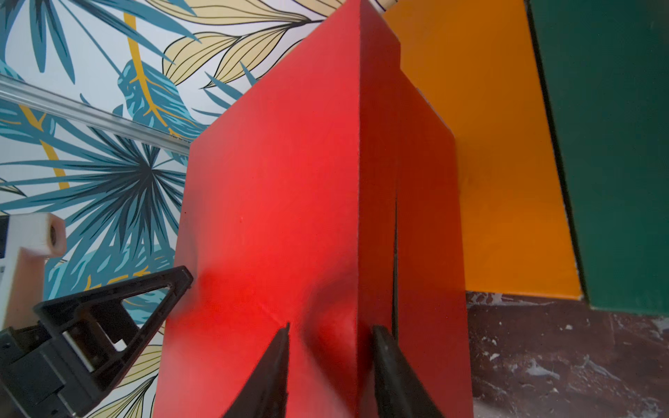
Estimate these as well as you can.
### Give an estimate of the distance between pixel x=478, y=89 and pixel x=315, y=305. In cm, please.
23.5 centimetres

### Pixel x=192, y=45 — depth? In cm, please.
41.1 centimetres

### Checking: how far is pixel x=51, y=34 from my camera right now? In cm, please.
39.5 centimetres

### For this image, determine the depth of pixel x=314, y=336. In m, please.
0.102 metres

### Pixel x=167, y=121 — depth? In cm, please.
61.2 centimetres

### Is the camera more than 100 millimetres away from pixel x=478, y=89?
yes

